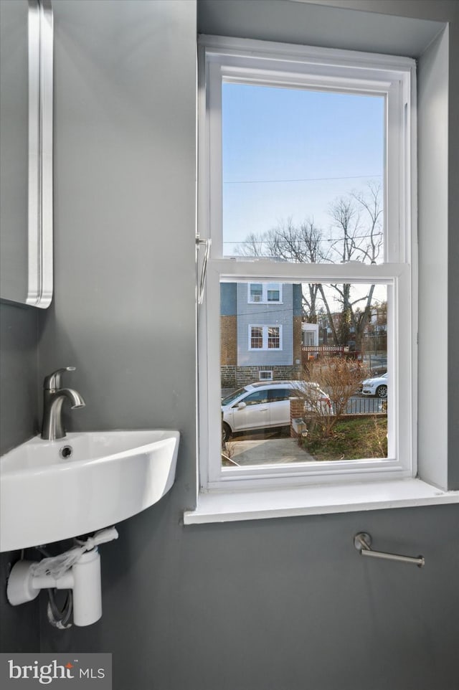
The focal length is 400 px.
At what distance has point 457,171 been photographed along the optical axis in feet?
4.02

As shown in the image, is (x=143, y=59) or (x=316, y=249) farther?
(x=316, y=249)

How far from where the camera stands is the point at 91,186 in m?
1.04

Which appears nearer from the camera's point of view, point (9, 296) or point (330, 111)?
point (9, 296)

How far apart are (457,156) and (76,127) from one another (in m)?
1.10

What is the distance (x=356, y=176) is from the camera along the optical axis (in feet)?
4.53

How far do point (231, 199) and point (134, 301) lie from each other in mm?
511

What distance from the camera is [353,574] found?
46.1 inches

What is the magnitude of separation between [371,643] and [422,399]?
743 mm

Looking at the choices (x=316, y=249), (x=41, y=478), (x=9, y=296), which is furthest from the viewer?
(x=316, y=249)

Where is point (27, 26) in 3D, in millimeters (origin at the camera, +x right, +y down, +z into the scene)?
(-478, -753, 955)

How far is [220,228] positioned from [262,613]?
3.73 ft

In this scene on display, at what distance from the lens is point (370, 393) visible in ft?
4.50

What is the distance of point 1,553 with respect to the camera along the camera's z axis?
87 cm

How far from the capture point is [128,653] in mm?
1063

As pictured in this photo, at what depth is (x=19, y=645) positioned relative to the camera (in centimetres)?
92

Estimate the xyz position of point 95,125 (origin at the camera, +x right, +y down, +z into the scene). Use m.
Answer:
(-0.34, -0.56, 1.04)

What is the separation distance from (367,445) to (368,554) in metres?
0.36

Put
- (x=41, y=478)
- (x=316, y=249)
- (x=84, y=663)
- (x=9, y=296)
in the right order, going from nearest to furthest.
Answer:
(x=41, y=478) < (x=9, y=296) < (x=84, y=663) < (x=316, y=249)

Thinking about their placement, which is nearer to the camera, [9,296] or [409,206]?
[9,296]

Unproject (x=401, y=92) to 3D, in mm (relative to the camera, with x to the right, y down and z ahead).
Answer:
(592, -866, 1384)

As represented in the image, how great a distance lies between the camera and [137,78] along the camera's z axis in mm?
1053

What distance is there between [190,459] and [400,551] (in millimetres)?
700
